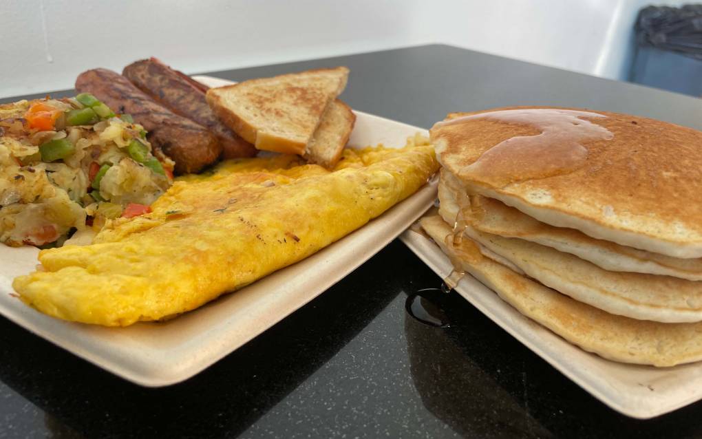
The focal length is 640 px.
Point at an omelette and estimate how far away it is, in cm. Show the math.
Position in the image: (219, 234)
Edge pixels: (23, 301), (433, 157)
Span in pixels = √((433 - 23)² + (301 - 157)²) = 435 px
True span ≈ 17.7 cm
Depth = focal length · true span / span in pixels = 640 · 17.7 / 435 = 26.0 cm
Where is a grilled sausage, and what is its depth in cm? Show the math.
Position in the image: (154, 120)
Edge pixels: (84, 71), (213, 162)
Span in pixels = √((213 - 84)² + (162 - 71)²) = 158 px
True span ≈ 9.4 cm
Depth = focal length · true span / span in pixels = 640 · 9.4 / 158 = 38.1 cm
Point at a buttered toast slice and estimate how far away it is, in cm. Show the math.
Position in the image: (279, 107)
Edge pixels: (221, 119), (343, 89)
Span in pixels = √((343 - 221)² + (119 - 89)²) = 126 px
True span ≈ 8.2 cm
Depth = focal length · true span / span in pixels = 640 · 8.2 / 126 = 41.7 cm
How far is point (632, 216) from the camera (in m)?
0.234
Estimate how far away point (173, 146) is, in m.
0.374
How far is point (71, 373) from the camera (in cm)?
23.1
